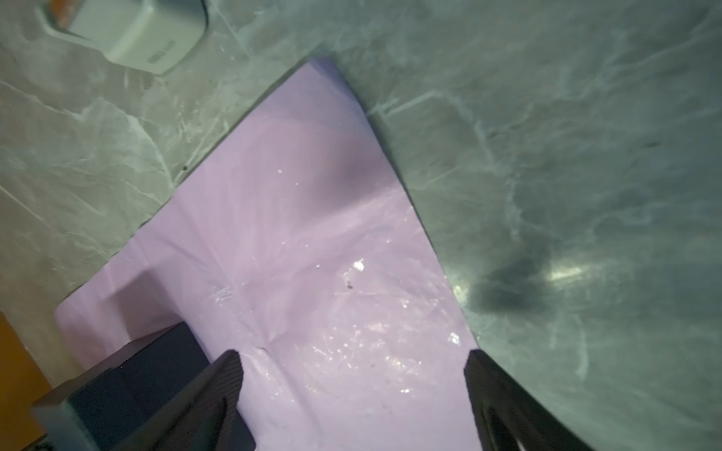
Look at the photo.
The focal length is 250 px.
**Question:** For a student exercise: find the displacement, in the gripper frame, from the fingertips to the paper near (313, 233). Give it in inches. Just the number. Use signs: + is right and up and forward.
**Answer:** (-0.8, +0.8, +2.2)

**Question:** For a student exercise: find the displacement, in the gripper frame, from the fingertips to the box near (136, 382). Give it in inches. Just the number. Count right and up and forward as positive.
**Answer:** (-6.0, -3.5, +2.0)

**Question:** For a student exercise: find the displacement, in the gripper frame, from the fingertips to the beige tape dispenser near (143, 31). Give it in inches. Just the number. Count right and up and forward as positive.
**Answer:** (-3.6, +4.2, +2.9)

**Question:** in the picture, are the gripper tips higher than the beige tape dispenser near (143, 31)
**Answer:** no

